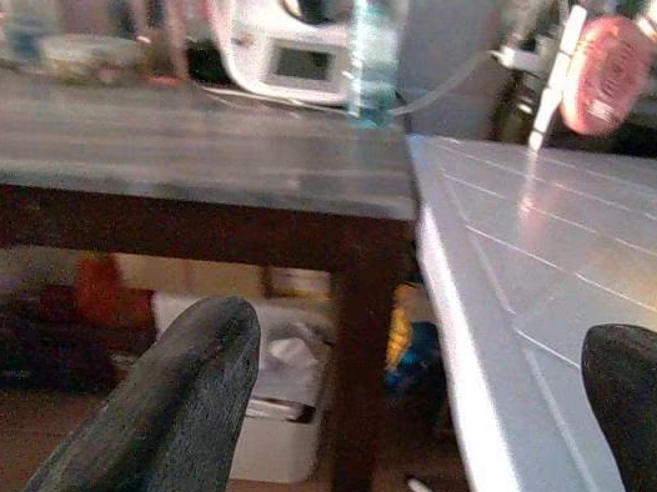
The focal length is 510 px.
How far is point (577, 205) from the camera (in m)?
0.540
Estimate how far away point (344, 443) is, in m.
0.685
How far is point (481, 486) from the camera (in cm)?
22.4
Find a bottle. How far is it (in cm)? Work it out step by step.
Position in the image: (376, 30)
Edges: (351, 58), (397, 64)
Span in pixels = √((397 − 351)² + (64 − 58)²) = 46 px
Physical span ≈ 6.6 cm
Distance = focal length × physical span ÷ span in pixels = 510 × 6.6 ÷ 46 = 73.2 cm
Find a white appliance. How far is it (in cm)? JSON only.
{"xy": [276, 55], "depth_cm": 80.5}
